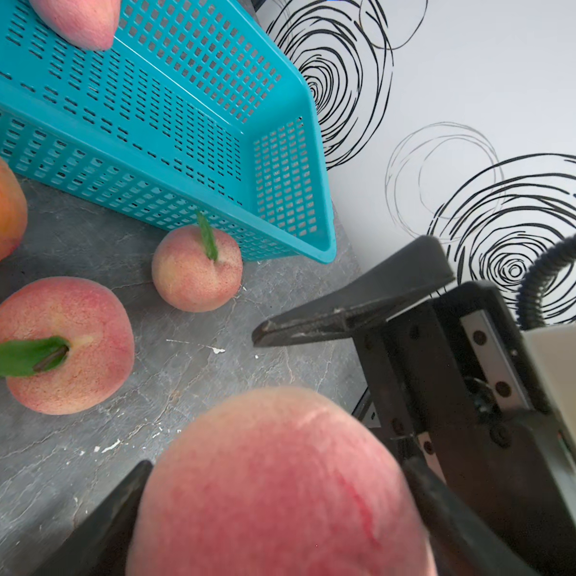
Hey, how wide's the pink peach @ x=196, y=282? Use centimeters. Answer: 7.6 cm
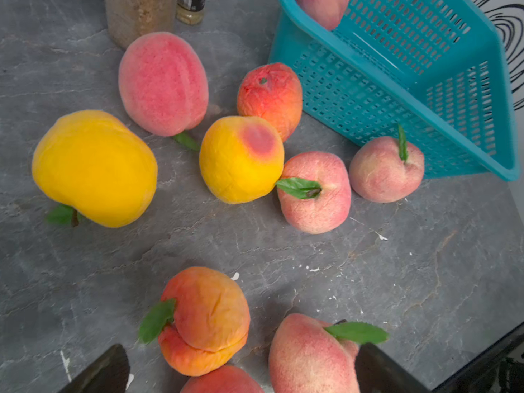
Hey, how wide's the pink-red peach @ x=162, y=79? Use centimeters. Answer: 7.0 cm
